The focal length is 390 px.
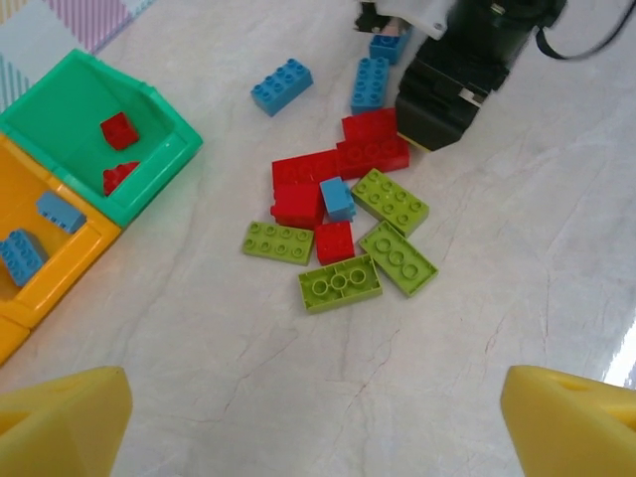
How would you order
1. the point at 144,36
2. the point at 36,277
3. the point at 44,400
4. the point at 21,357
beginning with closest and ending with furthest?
the point at 44,400 → the point at 36,277 → the point at 21,357 → the point at 144,36

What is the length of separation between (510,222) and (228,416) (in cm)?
28.5

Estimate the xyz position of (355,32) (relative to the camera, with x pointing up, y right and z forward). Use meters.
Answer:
(0.246, 0.051, 0.460)

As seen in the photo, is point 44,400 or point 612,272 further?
point 612,272

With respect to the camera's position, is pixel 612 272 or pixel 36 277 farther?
pixel 36 277

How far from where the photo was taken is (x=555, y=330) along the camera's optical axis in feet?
0.95

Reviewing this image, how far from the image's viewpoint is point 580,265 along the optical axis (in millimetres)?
305

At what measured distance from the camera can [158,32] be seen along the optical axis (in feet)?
1.77

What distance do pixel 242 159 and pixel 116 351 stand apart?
225 millimetres

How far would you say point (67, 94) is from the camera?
0.44 metres

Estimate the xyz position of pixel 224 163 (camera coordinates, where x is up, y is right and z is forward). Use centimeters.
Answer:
(8.2, -9.5, 42.1)

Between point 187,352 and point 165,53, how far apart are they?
401 mm

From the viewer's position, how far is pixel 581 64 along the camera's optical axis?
0.38 meters

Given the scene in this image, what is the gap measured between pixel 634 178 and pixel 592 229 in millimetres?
61

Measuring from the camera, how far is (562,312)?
0.965 ft

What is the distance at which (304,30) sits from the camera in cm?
48.0

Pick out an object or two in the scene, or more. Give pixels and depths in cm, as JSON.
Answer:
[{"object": "green bin", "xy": [150, 110], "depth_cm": 40.8}]

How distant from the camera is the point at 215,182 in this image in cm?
41.3
